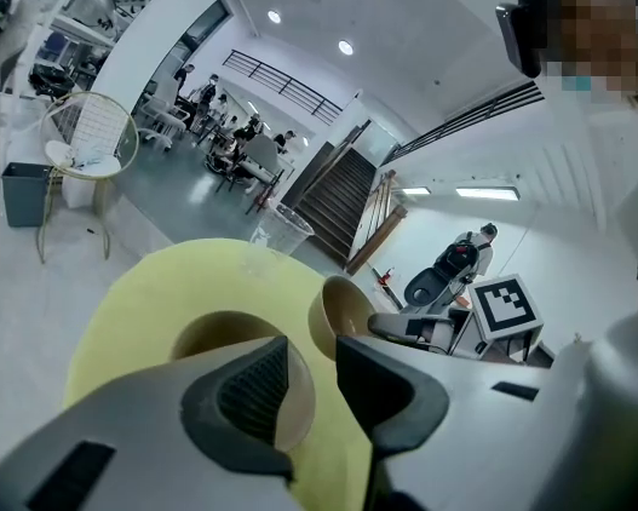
Q1. What's the front-to-back distance from the spot at <331, 388> to the spot at <413, 262>, relative to the camera?
A1. 3.20 metres

Q2. Which of these is closer to the viewer: the spot at <443, 153> or the spot at <372, 130>?
A2. The spot at <443, 153>

Q3. distance from camera to the spot at <285, 188>?
A3. 2.35 metres

Q4. Range to the spot at <435, 187>?
A4. 3.53 metres

Q5. Distance, the spot at <343, 126> to the spot at <435, 187>?
A5. 2.50 metres

Q6. what is distance of the spot at <343, 126> to the camera
A6. 2.39 metres

Q7. Calculate the distance from the spot at <372, 130> to the spot at <285, 188>.
A7. 5.61 metres

Q8. So how far is the spot at <331, 388> from the spot at <443, 153>?
A8. 3.32 metres

